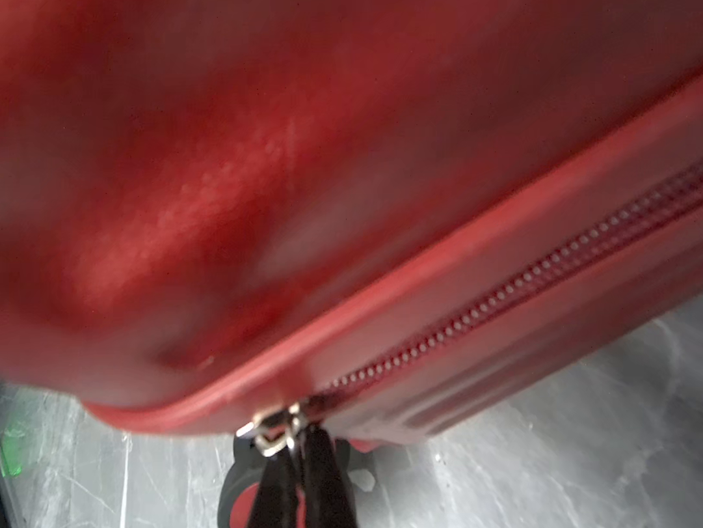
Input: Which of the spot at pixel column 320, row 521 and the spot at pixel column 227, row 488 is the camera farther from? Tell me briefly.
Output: I think the spot at pixel column 227, row 488.
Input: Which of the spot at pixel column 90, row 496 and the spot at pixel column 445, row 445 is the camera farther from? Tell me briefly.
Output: I think the spot at pixel column 90, row 496.
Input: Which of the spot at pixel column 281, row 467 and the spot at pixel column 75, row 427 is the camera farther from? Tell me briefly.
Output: I think the spot at pixel column 75, row 427.
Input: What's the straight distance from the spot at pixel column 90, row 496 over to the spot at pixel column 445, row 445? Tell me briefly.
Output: Approximately 24 centimeters.
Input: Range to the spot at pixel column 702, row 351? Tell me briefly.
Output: It's about 19 centimeters away.
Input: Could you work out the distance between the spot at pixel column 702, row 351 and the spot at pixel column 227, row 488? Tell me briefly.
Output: Roughly 19 centimeters in a straight line.
